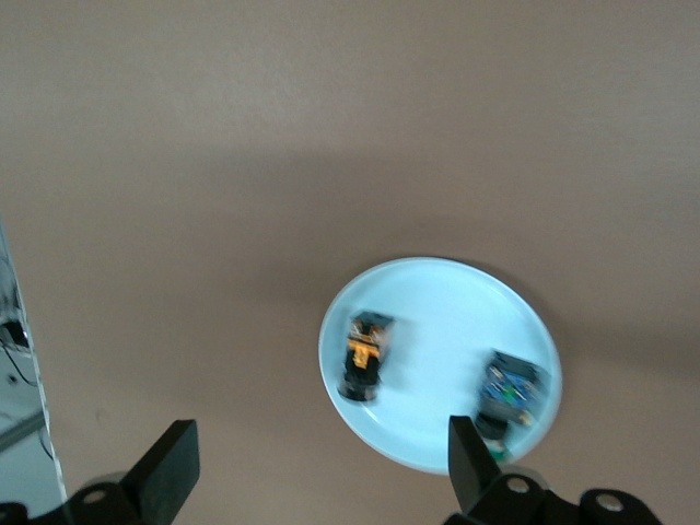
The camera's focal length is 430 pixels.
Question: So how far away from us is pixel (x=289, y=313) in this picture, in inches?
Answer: I'd say 14.5 in.

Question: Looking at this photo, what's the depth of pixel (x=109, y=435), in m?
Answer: 0.501 m from the camera.

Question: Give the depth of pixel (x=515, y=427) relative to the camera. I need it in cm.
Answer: Close to 31.3 cm.

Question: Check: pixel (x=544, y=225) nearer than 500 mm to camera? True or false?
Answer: true

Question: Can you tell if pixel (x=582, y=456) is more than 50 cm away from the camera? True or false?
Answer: false

